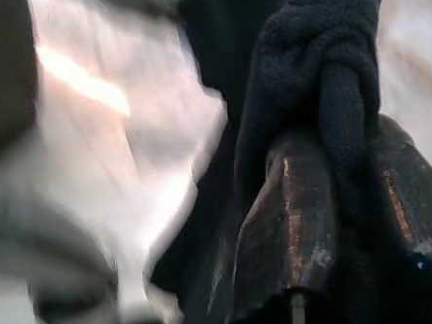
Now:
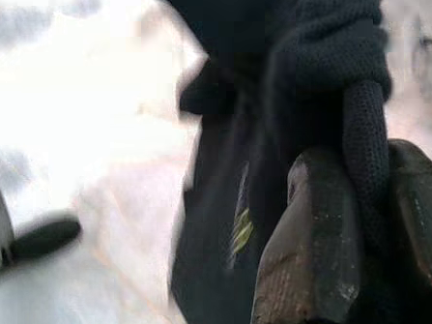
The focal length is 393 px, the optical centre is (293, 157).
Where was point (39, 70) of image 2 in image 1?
[176, 187]
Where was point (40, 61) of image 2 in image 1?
[179, 180]
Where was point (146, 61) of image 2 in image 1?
hidden
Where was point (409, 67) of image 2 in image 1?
out of view
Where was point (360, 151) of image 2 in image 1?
on the gripper
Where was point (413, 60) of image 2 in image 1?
out of view
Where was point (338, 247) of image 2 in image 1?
on the gripper
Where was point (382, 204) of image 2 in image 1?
on the gripper
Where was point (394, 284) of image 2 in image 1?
on the gripper
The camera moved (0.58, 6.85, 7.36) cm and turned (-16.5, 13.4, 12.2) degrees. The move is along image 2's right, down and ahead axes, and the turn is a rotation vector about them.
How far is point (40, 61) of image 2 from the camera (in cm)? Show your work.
Match in image 1: (179, 180)
Lens distortion: small
With the camera's turn undone = (179, 180) rotated by (16.5, -13.4, -12.2) degrees = (63, 100)
Disparity in y = 100 - 61 = 39 px
Pixels from centre = 100 - 157 = -57 px
Depth = (focal length * move down - pixels from centre * move ahead) / disparity = (393 * 6.85 - (-57) * 7.36) / 39 = (2692.05 - (-419.52)) / 39 = 3111.57 / 39 = 79.8 cm
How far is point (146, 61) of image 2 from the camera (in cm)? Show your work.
Match in image 1: hidden, so can't triangulate
Depth by eye ~ 86.8 cm
